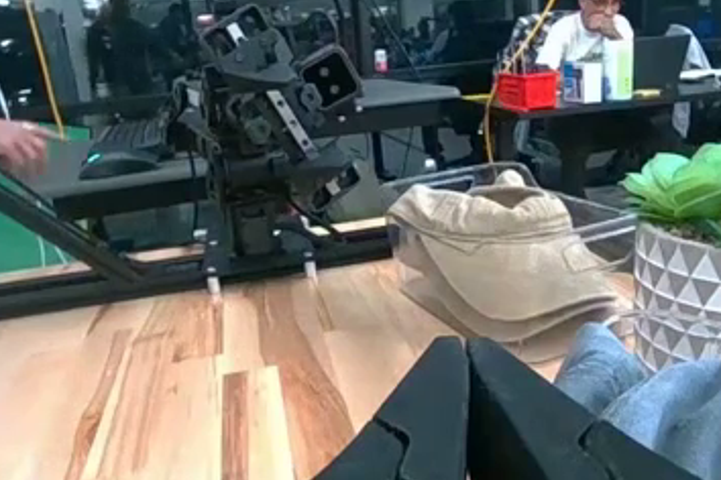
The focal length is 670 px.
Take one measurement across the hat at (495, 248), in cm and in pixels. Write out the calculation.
True size ≈ 16.4 cm
Opposite edges: (403, 263), (578, 236)
Size in the image = √((578 - 403)² + (263 - 236)²) = 177 px
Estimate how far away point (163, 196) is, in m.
1.121
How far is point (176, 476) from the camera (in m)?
0.417
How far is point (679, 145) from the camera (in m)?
3.309
